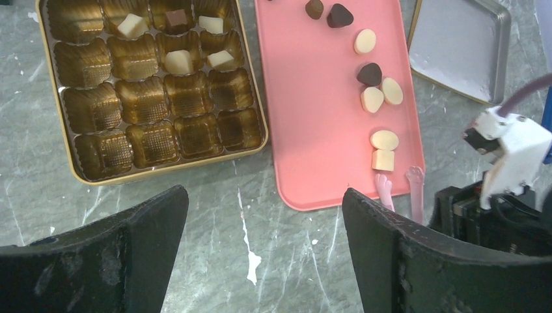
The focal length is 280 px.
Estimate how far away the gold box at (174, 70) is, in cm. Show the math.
Physical span ≈ 18.1 cm
Endpoints: (54, 97), (247, 54)
Apparent span = √((247 - 54)² + (97 - 54)²) = 198 px
Distance = focal length · physical span / apparent span = 280 · 18.1 / 198 = 25.6 cm
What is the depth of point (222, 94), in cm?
32.3
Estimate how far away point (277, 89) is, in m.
0.357
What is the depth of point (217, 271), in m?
0.321
